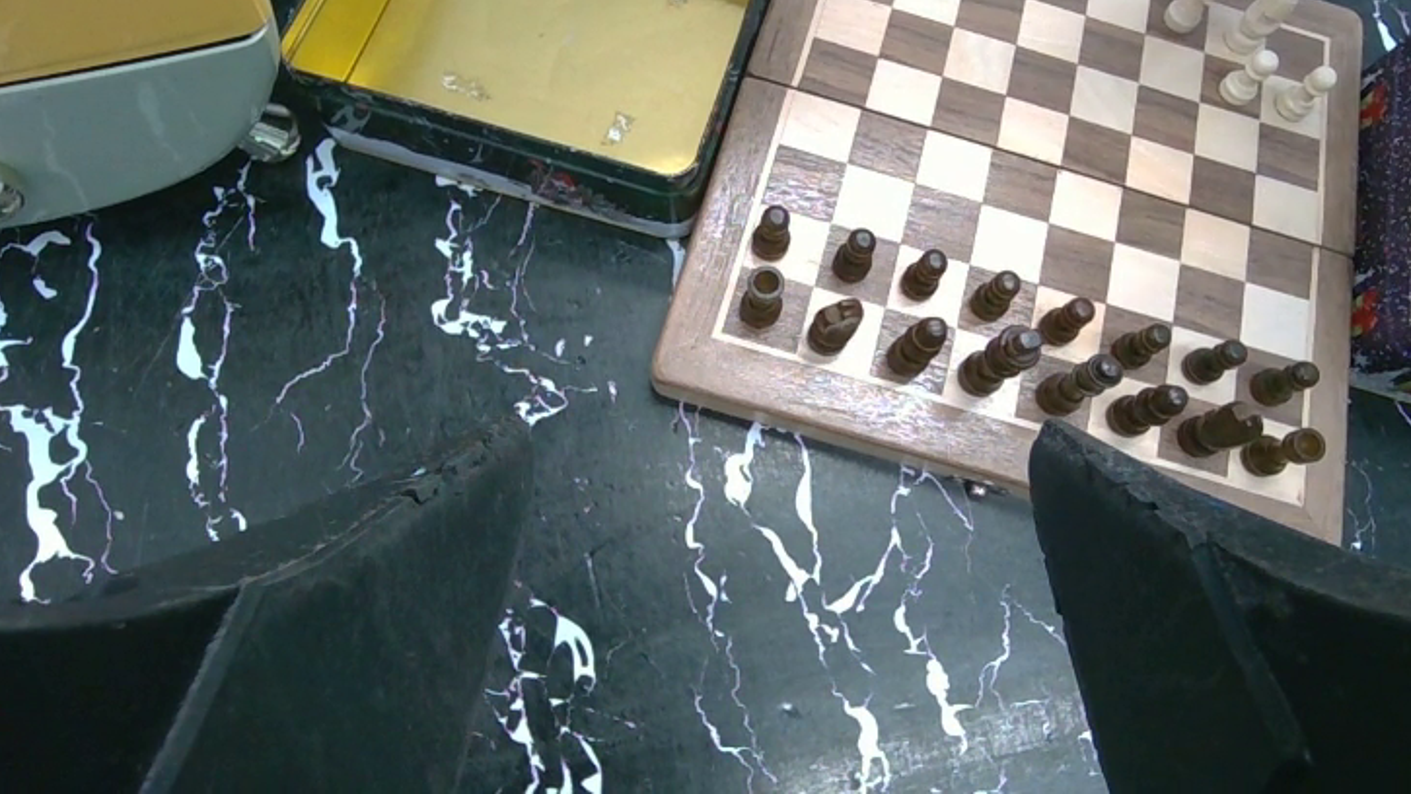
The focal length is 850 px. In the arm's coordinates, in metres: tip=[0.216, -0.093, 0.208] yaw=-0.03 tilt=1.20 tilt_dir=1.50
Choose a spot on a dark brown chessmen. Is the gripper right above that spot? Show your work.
Dark brown chessmen: at (1269, 454)
Spot straight below the gripper: (723, 536)
Error right in the image ≈ 0.215 m
Error up in the image ≈ 0.031 m
Image right, in the arm's axes = (cos(yaw), sin(yaw)) = (cos(-0.03), sin(-0.03)) = (1.000, -0.030)
Image up, in the arm's axes = (-sin(yaw), cos(yaw)) = (0.030, 1.000)
Move = error right × image right + error up × image up = 0.215 × (1.000, -0.030) + 0.031 × (0.030, 1.000) = (0.216, 0.025) m
New position = tip + move = (0.216, -0.093) + (0.216, 0.025) = (0.432, -0.068) m
Distance to move = √(0.216² + 0.025²) = 0.217 m
Lined up (within 0.02 m)? 0.217 ≥ 0.02, so no
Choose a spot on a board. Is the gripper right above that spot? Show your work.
Board: at (1005, 127)
Spot straight below the gripper: (723, 536)
Error right in the image ≈ 0.120 m
Error up in the image ≈ 0.180 m
Image right, in the arm's axes = (cos(yaw), sin(yaw)) = (cos(-0.03), sin(-0.03)) = (1.000, -0.030)
Image up, in the arm's axes = (-sin(yaw), cos(yaw)) = (0.030, 1.000)
Move = error right × image right + error up × image up = 0.120 × (1.000, -0.030) + 0.180 × (0.030, 1.000) = (0.125, 0.176) m
New position = tip + move = (0.216, -0.093) + (0.125, 0.176) = (0.341, 0.083) m
Distance to move = √(0.125² + 0.176²) = 0.216 m
Lined up (within 0.02 m)? 0.216 ≥ 0.02, so no
